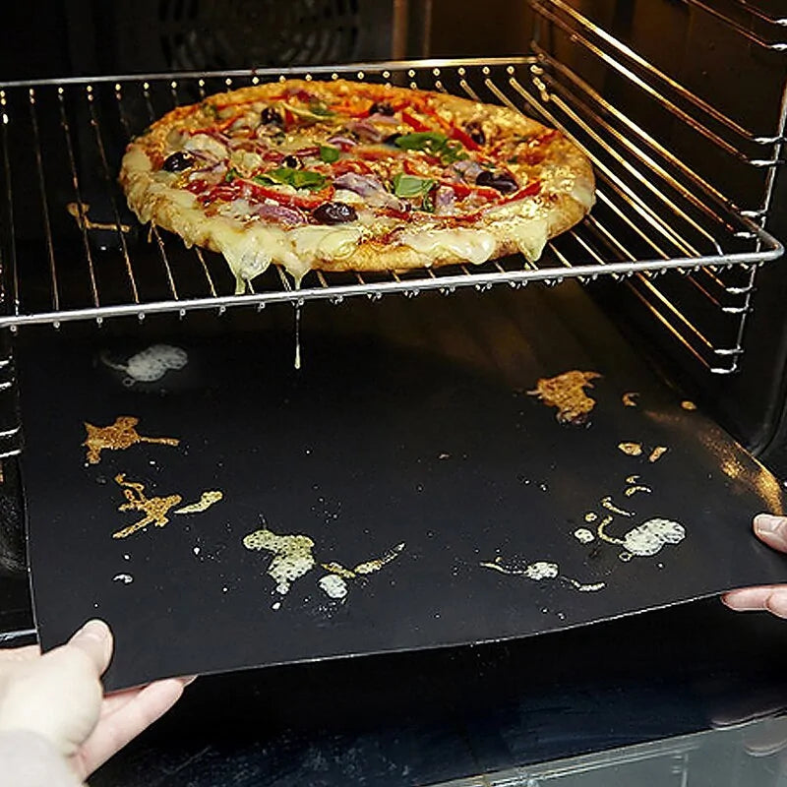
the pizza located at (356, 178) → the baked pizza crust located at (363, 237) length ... 9.5 cm
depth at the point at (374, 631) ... 99.9 cm
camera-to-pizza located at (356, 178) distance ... 122.9 cm
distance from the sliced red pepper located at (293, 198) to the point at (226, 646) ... 33.7 cm
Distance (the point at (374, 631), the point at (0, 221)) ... 47.3 cm
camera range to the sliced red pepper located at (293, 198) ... 119.6 cm
